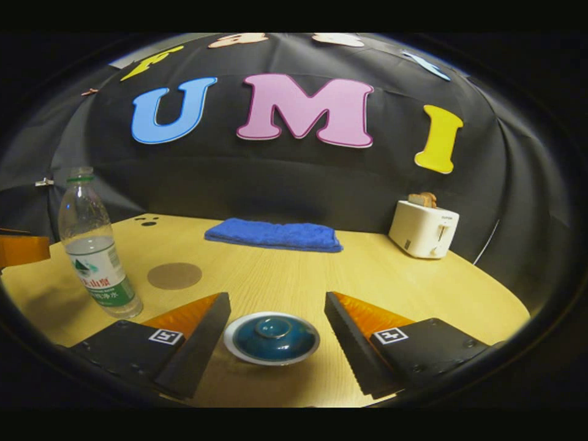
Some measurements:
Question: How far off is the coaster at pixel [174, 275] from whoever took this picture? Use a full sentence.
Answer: The camera is separated from the coaster at pixel [174, 275] by 11.4in.

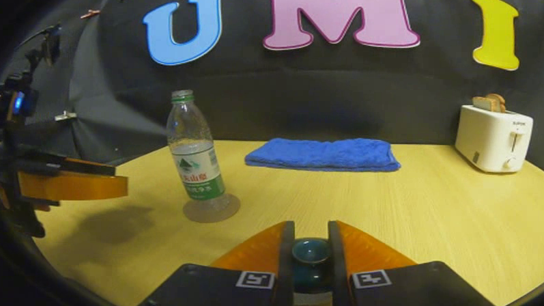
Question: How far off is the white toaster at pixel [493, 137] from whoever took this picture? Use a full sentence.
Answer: The camera is separated from the white toaster at pixel [493, 137] by 10.9in.

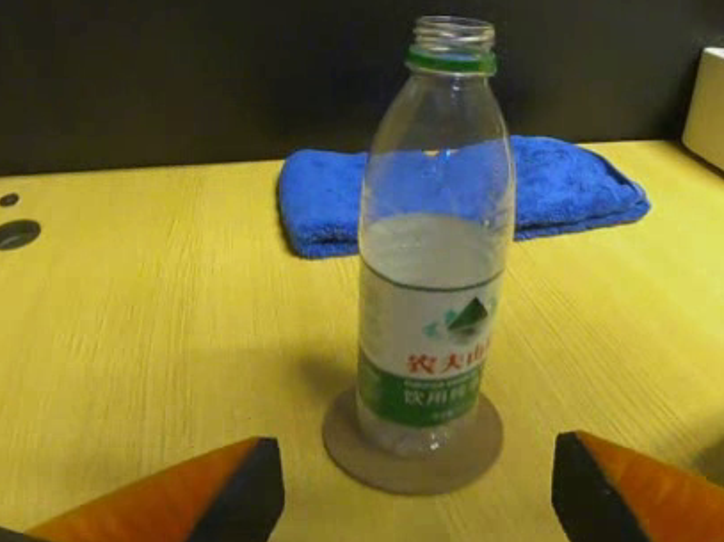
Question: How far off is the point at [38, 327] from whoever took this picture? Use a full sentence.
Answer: The camera is separated from the point at [38, 327] by 13.8in.

